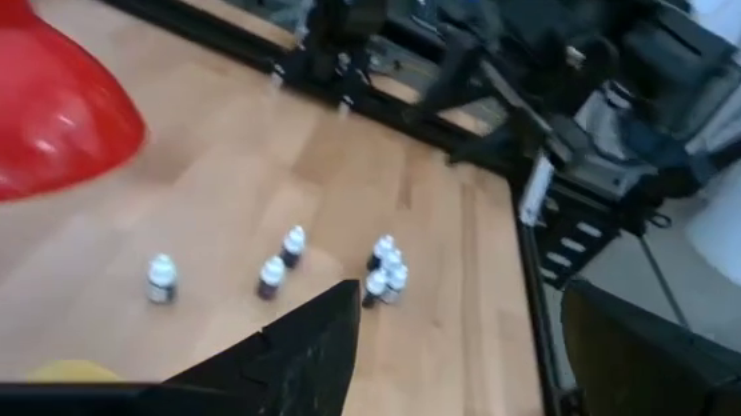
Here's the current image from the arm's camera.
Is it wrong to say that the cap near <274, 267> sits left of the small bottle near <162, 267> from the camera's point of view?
yes

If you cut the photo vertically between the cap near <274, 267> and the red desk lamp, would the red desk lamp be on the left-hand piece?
yes

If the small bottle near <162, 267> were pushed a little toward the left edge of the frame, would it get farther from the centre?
yes

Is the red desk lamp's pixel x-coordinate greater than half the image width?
no

